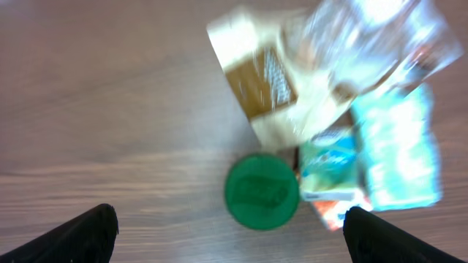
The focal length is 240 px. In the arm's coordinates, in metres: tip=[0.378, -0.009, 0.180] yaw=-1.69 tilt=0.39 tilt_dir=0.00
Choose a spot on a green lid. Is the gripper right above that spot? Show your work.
Green lid: pixel (262, 187)
Going straight down, the gripper lands at: (238, 165)
Error right in the image ~ 0.020 m
Error up in the image ~ -0.019 m
Image right, in the arm's axes = (cos(yaw), sin(yaw)) = (cos(-1.69), sin(-1.69)) = (-0.119, -0.993)
Image up, in the arm's axes = (-sin(yaw), cos(yaw)) = (0.993, -0.119)
Move = error right * image right + error up * image up = 0.020 * (-0.119, -0.993) + (-0.019) * (0.993, -0.119) = (-0.021, -0.018) m
Target = tip + move = (0.378, -0.009) + (-0.021, -0.018) = (0.357, -0.027) m
Length of the move = sqrt((-0.021)**2 + (-0.018)**2) = 0.028 m
Lined up (within 0.02 m)? 0.028 >= 0.02, so no
